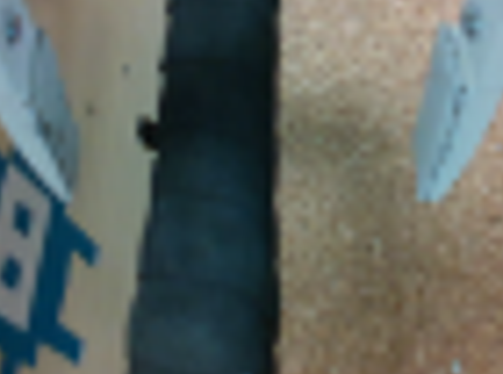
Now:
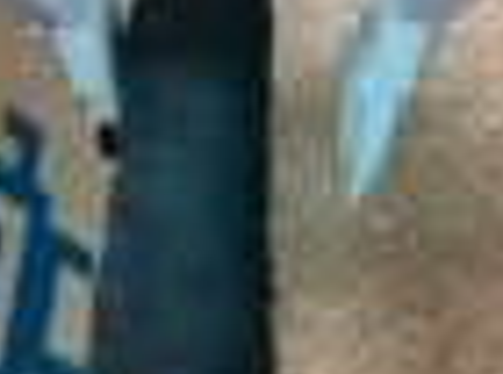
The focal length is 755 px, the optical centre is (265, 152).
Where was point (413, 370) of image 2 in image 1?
[376, 360]
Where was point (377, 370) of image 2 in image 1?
[344, 360]
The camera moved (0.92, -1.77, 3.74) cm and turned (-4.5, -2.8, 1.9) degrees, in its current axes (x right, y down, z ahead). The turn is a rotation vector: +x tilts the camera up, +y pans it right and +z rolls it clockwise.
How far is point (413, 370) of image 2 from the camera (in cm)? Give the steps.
Same point in image 1: (376, 360)
Lens distortion: small
With the camera's turn undone = (376, 360) rotated by (4.5, 2.8, -1.9) degrees = (417, 295)
Shift in y = 295 - 370 = -75 px
Pixels from centre = 295 - 152 = 143 px
Depth = (focal length × move down - pixels from centre × move ahead) / shift = (755 × (-1.77) - 143 × 3.74) / (-75) = (-1336.35 - 534.82) / (-75) = -1871.17 / (-75) = 24.9 cm
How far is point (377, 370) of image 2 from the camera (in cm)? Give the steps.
Same point in image 1: (344, 360)
Lens distortion: small
With the camera's turn undone = (344, 360) rotated by (4.5, 2.8, -1.9) degrees = (386, 295)
Shift in y = 295 - 370 = -75 px
Pixels from centre = 295 - 152 = 143 px
Depth = (focal length × move down - pixels from centre × move ahead) / shift = (755 × (-1.77) - 143 × 3.74) / (-75) = (-1336.35 - 534.82) / (-75) = -1871.17 / (-75) = 24.9 cm
